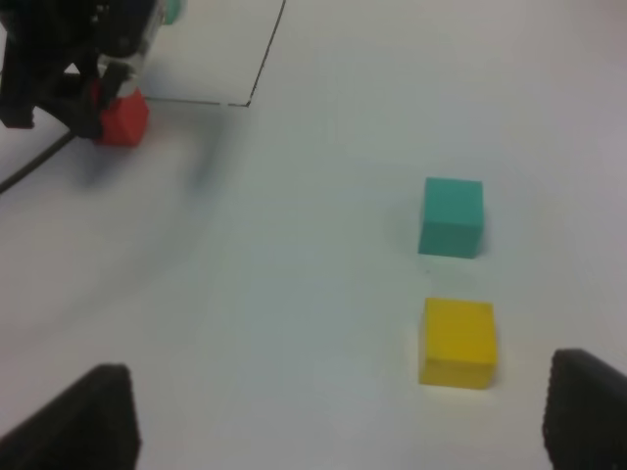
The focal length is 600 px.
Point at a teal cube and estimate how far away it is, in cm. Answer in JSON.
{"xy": [452, 216], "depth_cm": 40.3}
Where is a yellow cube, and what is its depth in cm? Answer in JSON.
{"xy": [458, 343], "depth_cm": 34.6}
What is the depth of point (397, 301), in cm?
40.5
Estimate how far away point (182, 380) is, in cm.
37.3
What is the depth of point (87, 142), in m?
0.511
